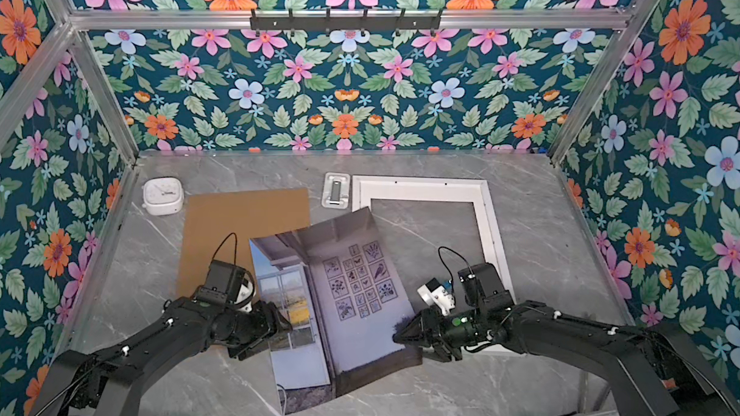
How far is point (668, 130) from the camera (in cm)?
87.7
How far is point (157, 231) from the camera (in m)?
1.06
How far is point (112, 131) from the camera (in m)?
1.17
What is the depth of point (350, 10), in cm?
94.9
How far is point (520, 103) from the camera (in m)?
1.13
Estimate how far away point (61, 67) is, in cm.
95.7
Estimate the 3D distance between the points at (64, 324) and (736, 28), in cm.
137.9
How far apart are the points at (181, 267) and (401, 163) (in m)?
0.62
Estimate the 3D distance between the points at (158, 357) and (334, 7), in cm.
74.8
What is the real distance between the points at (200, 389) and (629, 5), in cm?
115.9
